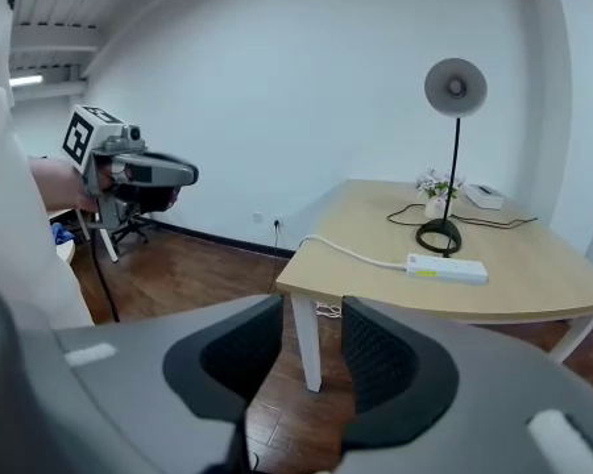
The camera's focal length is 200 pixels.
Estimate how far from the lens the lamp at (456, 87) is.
About 29.1 cm
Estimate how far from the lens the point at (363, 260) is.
About 51.1 cm
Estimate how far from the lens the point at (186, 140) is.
About 156.5 cm
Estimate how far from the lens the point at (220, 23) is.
About 91.1 cm
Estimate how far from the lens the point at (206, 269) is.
About 171.4 cm
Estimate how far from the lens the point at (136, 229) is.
About 227.8 cm
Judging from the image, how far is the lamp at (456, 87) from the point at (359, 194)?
About 65.2 cm
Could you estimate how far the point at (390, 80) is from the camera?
About 79.2 cm
